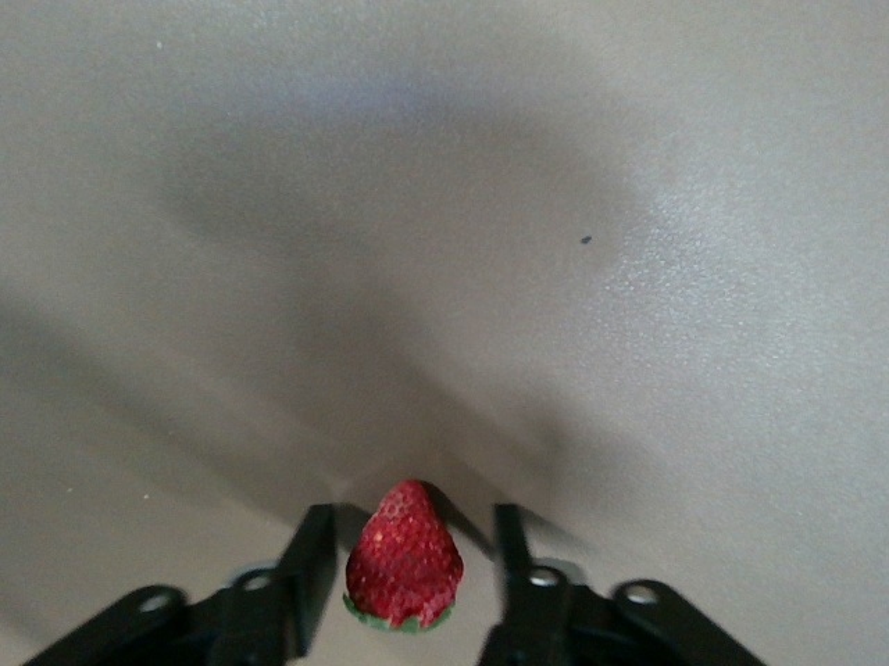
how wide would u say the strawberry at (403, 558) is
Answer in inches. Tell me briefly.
The strawberry at (403, 558) has a width of 1.1 in.
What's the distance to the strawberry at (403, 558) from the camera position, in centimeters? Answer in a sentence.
The range from the camera to the strawberry at (403, 558) is 13.2 cm.
